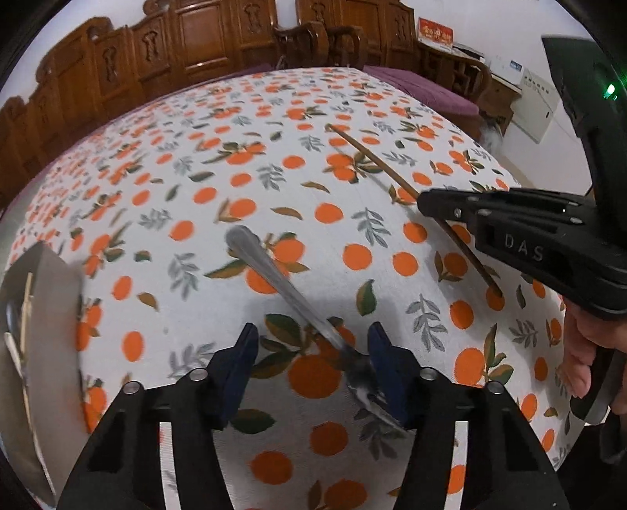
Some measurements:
Which one is closer to the lens, the spot at pixel (425, 281) or the spot at pixel (432, 95), in this image?
Answer:
spot at pixel (425, 281)
Say how far the spot at pixel (116, 302) is from the spot at pixel (167, 250). Give it in millimeters.
Answer:
59
Say how far the spot at pixel (435, 275) is from the spot at pixel (277, 329). Give it in millimeters.
Answer:
111
Can you tell how far the spot at pixel (435, 275) is from the camera in millimeters?
Answer:
153
Distance of the spot at pixel (211, 229) from the lens in millimeters?
Answer:
169
The spot at pixel (167, 250): more than 300 millimeters from the lens or not?
Answer:
no
How far off is the spot at pixel (116, 302) from whoever took this picture in millimeters?
Answer:
134
